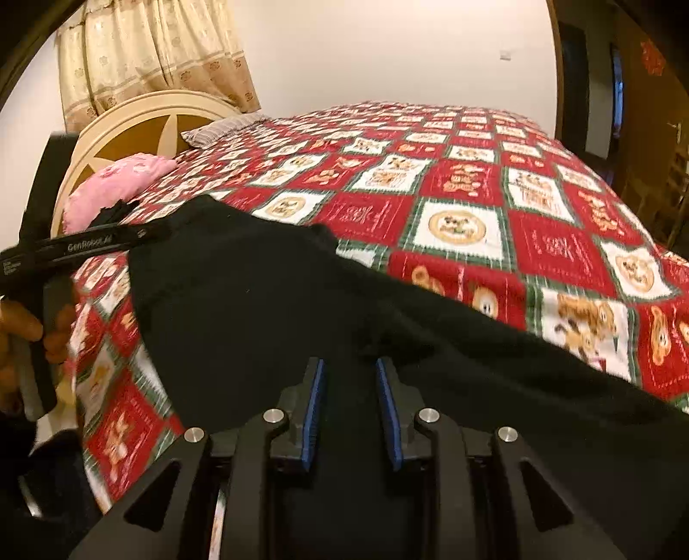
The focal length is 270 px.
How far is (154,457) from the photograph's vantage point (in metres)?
0.108

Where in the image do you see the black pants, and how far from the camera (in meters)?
[267, 302], 0.160 meters

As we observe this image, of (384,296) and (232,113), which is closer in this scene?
(384,296)

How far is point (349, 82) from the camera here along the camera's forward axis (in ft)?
5.373

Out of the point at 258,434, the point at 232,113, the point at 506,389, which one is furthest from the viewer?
the point at 232,113

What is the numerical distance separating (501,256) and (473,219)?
0.184ft

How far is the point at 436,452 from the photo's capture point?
5.9 centimetres

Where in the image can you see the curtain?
[151, 56]

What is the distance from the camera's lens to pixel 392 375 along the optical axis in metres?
0.099

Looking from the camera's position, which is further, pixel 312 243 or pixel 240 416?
pixel 312 243

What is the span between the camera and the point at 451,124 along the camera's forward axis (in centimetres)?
54.9

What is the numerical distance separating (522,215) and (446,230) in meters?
0.091

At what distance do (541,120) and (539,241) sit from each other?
87.86 inches

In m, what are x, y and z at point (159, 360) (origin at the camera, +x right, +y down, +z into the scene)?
(-0.131, 0.045, 0.148)

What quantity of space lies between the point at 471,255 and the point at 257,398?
0.560ft

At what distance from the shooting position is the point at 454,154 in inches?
14.03

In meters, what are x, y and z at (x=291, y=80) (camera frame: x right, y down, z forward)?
(-0.485, -1.882, 1.702)

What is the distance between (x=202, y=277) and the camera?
0.621ft

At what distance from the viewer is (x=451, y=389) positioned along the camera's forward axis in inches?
4.06
